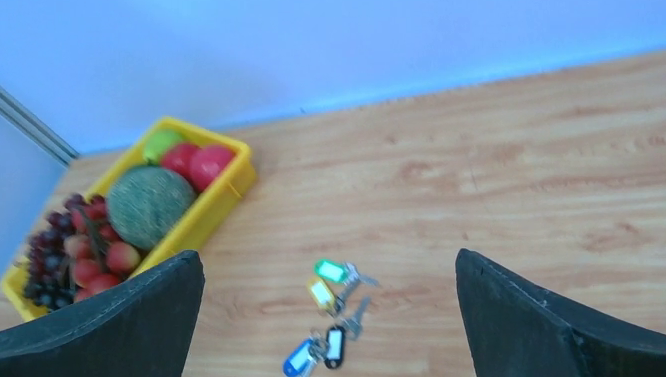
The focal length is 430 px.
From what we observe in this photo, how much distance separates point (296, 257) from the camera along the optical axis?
55.7 centimetres

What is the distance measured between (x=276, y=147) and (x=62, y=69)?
16.20 inches

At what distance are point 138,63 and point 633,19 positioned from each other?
0.728m

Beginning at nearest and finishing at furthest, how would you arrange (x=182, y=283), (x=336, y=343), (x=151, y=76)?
(x=182, y=283), (x=336, y=343), (x=151, y=76)

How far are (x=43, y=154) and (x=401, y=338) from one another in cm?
85.3

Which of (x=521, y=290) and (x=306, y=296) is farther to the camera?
(x=306, y=296)

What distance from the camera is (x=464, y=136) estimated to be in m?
0.586

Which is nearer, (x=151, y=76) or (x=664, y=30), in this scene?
(x=664, y=30)

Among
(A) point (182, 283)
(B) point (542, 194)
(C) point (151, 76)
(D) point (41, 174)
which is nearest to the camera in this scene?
(A) point (182, 283)

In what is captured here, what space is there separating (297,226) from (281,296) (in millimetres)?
103

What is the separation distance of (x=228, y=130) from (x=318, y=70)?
0.214 meters

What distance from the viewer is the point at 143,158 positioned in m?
0.726

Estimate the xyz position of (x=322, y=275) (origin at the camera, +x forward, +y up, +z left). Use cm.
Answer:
(52.1, -10.6, 1.3)

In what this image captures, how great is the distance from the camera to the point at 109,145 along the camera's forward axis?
907mm

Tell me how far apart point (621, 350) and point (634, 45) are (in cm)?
66.8

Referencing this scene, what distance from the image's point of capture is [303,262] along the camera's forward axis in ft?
1.795

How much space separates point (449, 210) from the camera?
1.714 feet

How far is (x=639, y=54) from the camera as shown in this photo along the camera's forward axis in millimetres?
569

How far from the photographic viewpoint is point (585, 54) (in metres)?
0.599

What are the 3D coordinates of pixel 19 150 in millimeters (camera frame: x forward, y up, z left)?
(855, 77, 631)

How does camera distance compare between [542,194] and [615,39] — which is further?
[615,39]

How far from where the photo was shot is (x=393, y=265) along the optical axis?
0.501 meters

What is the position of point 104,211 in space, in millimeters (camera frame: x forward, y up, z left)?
(604, -33, 325)
